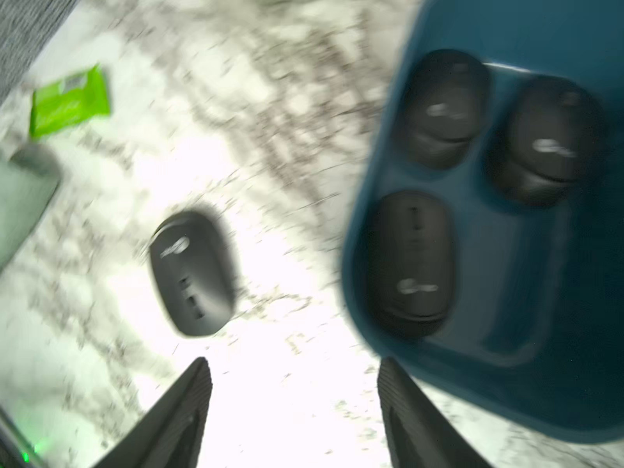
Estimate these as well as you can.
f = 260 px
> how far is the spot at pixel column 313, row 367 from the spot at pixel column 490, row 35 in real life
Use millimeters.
Close to 280 millimeters.
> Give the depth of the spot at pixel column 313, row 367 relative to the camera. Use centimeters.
20.9 centimeters from the camera.
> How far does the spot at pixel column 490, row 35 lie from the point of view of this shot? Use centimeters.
Close to 21.1 centimeters.
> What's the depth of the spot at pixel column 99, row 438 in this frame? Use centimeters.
21.3 centimeters or so.
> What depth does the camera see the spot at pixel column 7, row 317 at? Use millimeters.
236 millimeters from the camera.
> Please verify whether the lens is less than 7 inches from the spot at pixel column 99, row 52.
No
